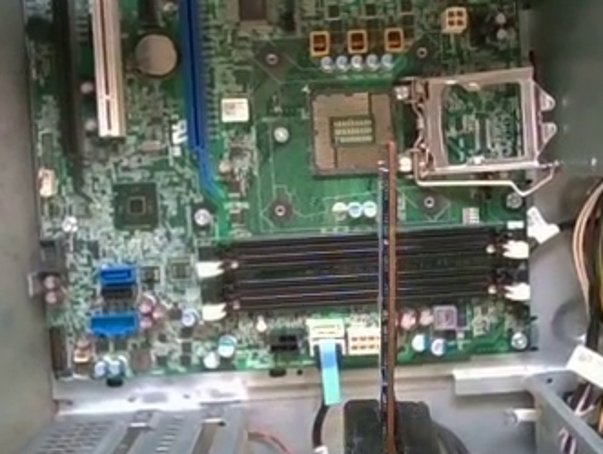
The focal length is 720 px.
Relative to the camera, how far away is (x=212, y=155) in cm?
36.0

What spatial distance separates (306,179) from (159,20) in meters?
0.11

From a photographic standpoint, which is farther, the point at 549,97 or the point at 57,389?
the point at 57,389

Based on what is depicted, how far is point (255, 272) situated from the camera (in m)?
0.36

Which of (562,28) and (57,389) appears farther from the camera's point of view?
(57,389)

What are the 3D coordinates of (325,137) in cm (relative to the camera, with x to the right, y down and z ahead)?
(1.2, -4.5, 35.7)

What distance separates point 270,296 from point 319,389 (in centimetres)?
6.1

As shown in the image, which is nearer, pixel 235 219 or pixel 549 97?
pixel 549 97

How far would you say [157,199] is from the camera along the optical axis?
0.36 m

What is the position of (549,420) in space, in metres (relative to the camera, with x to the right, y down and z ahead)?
(0.122, 0.095, 0.351)

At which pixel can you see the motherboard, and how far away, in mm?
(301, 146), 360 mm

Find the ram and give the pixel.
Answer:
[385,268]

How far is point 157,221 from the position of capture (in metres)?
0.36

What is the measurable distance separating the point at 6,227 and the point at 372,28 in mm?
197

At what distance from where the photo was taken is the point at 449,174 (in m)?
0.35

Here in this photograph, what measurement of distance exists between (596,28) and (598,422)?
0.627ft

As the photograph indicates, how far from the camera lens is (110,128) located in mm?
352

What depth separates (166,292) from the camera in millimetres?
368

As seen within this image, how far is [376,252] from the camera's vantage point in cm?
35.8
